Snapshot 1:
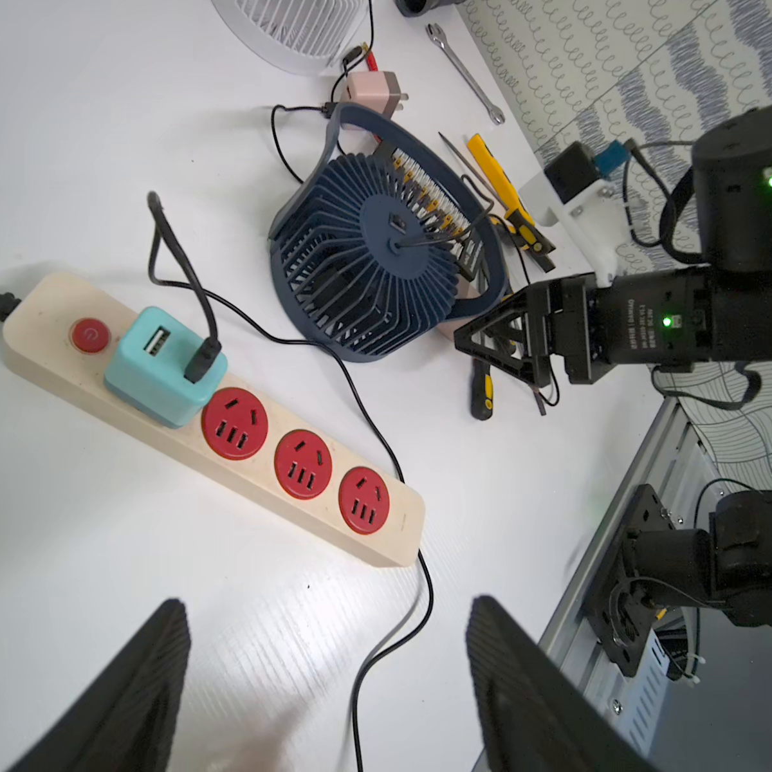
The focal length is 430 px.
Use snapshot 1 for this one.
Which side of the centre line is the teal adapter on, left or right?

Left.

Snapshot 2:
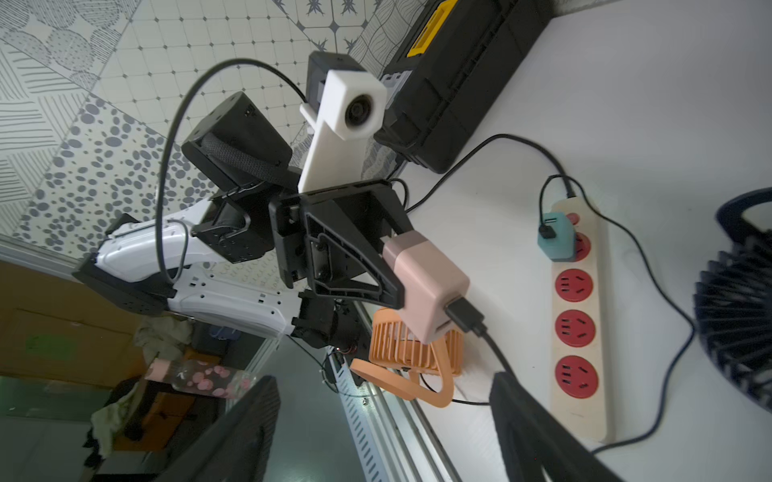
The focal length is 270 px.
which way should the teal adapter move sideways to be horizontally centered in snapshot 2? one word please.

Left.

